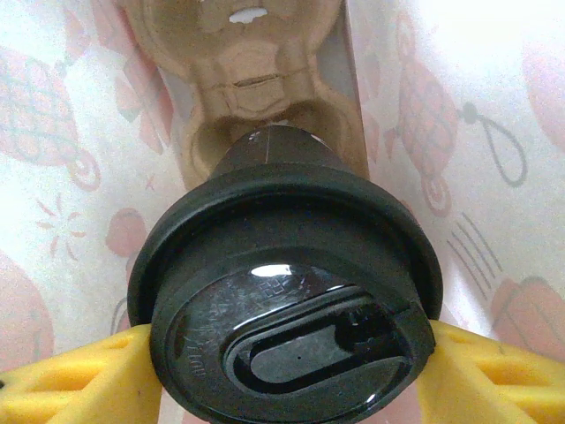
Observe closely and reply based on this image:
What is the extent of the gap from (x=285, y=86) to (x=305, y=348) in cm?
14.1

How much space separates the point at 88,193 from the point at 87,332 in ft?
0.157

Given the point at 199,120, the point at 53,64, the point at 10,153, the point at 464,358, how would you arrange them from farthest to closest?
1. the point at 199,120
2. the point at 53,64
3. the point at 10,153
4. the point at 464,358

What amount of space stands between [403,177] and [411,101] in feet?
0.120

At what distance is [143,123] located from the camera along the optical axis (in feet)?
0.550

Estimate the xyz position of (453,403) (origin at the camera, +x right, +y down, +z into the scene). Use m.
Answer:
(0.035, 0.039, 0.070)

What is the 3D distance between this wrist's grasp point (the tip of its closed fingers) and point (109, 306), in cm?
6.8

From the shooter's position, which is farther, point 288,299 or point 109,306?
point 109,306

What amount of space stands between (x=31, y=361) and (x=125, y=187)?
75 millimetres

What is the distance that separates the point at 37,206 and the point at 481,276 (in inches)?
5.30

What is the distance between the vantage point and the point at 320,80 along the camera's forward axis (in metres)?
0.181

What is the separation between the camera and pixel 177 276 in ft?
0.246

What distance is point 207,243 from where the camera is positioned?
2.97 inches

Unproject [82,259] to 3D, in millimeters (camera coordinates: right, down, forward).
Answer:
(-67, 16, 114)

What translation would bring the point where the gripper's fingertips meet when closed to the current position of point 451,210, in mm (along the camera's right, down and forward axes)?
(54, -36, 19)

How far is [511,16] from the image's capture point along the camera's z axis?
0.067m

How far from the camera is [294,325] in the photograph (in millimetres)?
77

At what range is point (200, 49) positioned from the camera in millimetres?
181

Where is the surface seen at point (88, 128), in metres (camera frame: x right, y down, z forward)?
(-0.073, -0.031, 0.128)

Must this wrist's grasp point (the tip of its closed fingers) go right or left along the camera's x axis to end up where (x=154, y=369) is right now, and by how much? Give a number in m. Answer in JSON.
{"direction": "left", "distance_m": 0.034}

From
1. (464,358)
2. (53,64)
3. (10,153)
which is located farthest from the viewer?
(53,64)

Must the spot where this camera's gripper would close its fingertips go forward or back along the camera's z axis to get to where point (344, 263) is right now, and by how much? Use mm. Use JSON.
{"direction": "back", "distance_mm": 24}

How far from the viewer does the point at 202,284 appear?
0.232ft

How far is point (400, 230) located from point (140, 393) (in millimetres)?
72

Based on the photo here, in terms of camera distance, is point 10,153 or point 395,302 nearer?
point 395,302

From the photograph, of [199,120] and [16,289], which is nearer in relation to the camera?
[16,289]

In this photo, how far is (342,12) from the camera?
16.6 cm
